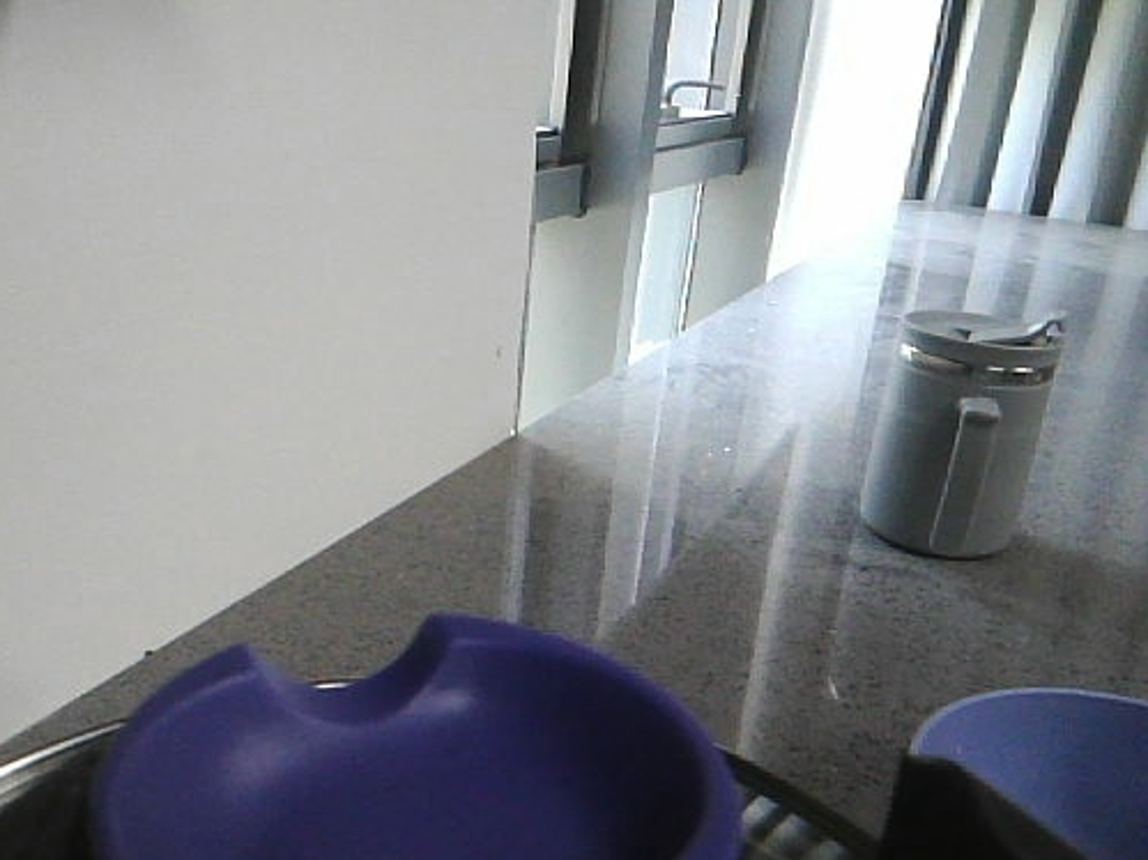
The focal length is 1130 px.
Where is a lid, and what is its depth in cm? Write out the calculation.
Location: (972, 339)
Opposite edges: (902, 338), (1061, 342)
Span in pixels = √((1061 − 902)² + (342 − 338)²) = 159 px
Physical span ≈ 8.6 cm
Depth = focal length × physical span ÷ span in pixels = 1130 × 8.6 ÷ 159 = 61.1 cm
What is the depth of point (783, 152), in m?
2.243
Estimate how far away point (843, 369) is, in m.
1.010
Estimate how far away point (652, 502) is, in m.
0.685
